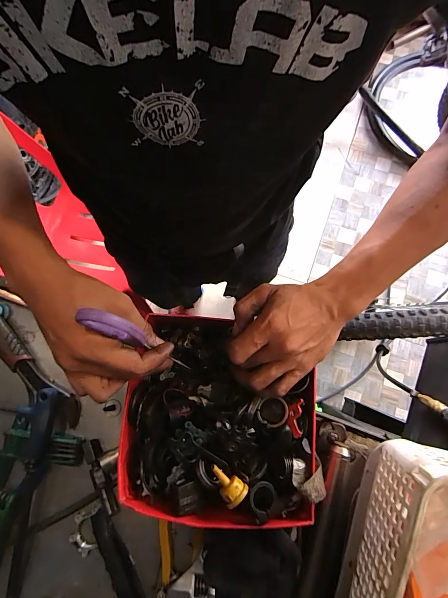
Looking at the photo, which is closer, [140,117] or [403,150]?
[140,117]

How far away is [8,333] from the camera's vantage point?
46.7 cm

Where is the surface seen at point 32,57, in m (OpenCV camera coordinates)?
(-0.108, -0.135, 0.179)

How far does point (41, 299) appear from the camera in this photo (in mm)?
281

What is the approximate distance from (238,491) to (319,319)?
188mm

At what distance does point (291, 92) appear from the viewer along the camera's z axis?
0.220 metres

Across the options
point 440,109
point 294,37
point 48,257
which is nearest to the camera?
point 294,37

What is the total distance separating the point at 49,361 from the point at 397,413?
1221 mm

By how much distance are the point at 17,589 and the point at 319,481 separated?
0.411 meters

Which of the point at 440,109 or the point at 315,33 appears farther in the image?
the point at 440,109

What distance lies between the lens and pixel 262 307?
0.328 m

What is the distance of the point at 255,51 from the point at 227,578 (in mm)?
475

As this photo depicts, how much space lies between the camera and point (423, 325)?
0.632 meters

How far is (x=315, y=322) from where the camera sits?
324 mm

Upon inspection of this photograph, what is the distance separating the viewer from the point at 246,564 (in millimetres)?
347

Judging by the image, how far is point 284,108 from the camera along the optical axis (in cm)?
23.4

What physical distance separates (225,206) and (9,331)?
372mm

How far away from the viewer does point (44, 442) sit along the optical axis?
42.2 centimetres

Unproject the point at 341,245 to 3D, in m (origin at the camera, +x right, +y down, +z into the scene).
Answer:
(0.517, -0.233, 1.398)

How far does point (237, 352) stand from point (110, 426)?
0.887 feet

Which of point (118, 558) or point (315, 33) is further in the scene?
point (118, 558)

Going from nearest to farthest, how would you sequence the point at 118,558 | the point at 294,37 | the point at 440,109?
the point at 294,37
the point at 118,558
the point at 440,109

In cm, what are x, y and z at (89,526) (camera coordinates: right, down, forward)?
(-17.9, 30.2, 42.3)
